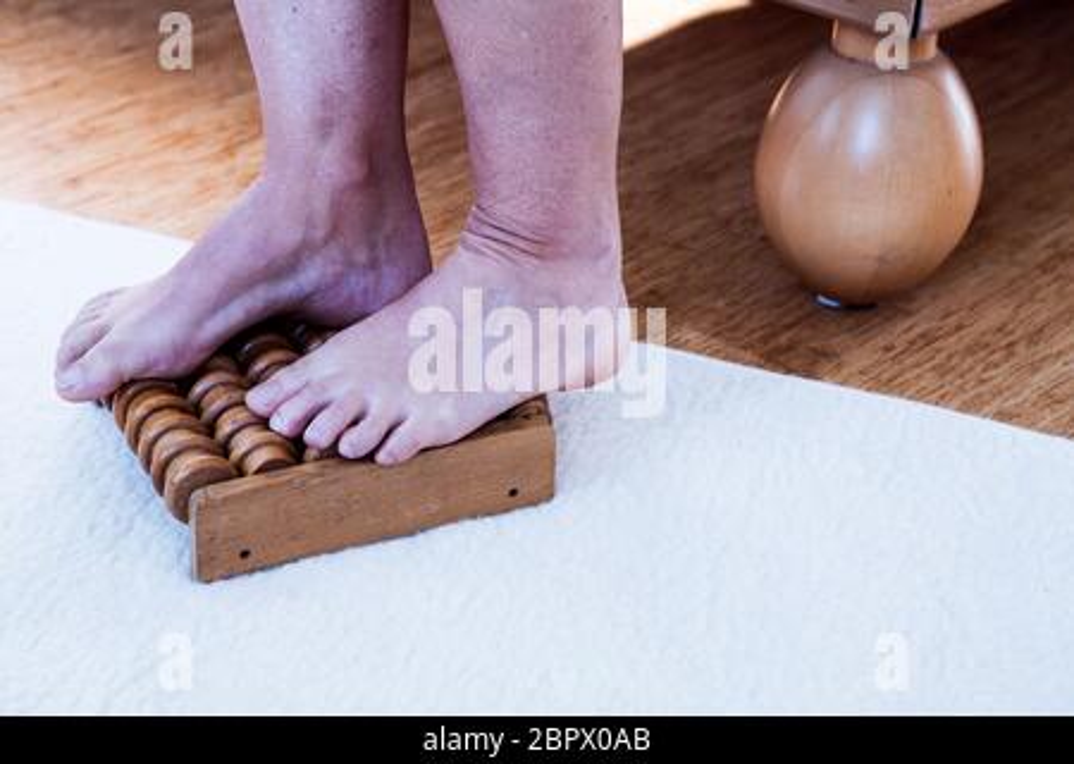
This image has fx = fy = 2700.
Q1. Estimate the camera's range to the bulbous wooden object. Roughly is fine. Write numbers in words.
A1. six feet

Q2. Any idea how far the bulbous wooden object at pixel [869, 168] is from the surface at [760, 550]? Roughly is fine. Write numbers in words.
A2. one foot

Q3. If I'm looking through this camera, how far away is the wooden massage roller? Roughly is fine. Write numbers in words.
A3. five feet

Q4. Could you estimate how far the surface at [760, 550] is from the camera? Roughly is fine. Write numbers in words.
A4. six feet

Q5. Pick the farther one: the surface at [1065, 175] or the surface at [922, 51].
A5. the surface at [1065, 175]

